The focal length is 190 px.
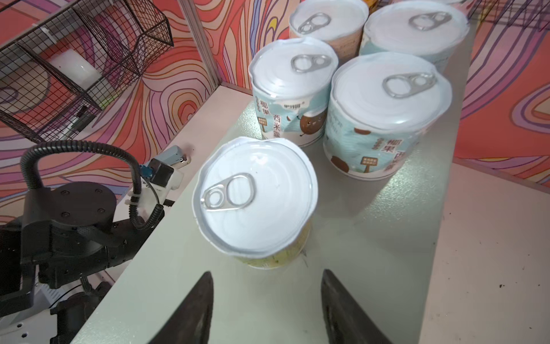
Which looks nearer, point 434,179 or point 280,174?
point 280,174

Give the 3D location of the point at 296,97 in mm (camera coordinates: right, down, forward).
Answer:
(25, -53, 148)

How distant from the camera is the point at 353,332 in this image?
0.061 meters

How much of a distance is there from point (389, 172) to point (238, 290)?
15.3 cm

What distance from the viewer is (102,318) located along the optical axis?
152mm

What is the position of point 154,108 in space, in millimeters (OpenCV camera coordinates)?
(-389, -209, 690)

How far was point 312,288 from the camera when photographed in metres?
0.140

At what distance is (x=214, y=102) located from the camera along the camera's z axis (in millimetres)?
785

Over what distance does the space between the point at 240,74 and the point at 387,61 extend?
714 millimetres

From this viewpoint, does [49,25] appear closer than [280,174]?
No

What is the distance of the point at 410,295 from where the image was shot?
0.425ft

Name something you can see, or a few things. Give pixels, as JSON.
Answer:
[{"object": "yellow-green label", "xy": [282, 256]}]

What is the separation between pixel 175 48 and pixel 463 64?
2.480 feet

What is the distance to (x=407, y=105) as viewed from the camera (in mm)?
128

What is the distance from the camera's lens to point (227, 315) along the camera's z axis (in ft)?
0.461

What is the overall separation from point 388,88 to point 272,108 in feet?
0.282

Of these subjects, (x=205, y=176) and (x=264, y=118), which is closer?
(x=205, y=176)

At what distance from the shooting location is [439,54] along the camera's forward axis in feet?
0.480
